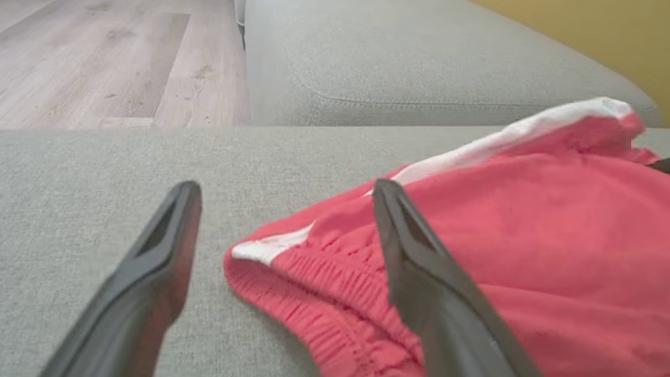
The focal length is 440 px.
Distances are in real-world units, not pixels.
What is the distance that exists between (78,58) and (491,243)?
1.649 m

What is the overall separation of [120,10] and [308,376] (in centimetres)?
236.9

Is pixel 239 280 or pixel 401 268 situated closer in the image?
pixel 401 268

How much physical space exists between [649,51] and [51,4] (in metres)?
2.427

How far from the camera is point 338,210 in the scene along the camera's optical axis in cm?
21.7

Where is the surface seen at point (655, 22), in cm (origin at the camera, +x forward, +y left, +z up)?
(72.5, -50.9, 26.6)

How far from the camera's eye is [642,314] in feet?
0.602

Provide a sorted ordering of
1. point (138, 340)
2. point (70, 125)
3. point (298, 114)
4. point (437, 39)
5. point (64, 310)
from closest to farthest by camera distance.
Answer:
point (138, 340), point (64, 310), point (298, 114), point (437, 39), point (70, 125)

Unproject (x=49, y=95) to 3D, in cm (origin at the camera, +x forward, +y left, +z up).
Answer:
(117.8, 83.5, 27.1)

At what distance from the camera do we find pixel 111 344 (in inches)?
2.40

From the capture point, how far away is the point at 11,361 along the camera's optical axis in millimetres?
159

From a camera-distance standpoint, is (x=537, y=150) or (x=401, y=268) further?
(x=537, y=150)

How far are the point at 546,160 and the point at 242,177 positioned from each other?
0.196m

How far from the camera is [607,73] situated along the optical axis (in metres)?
0.710

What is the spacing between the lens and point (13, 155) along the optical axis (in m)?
0.283

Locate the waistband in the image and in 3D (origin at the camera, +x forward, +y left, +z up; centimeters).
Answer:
(331, 327), at (16.5, 0.2, -5.1)

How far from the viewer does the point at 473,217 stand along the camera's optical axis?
0.252 meters

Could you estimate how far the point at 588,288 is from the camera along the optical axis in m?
0.198
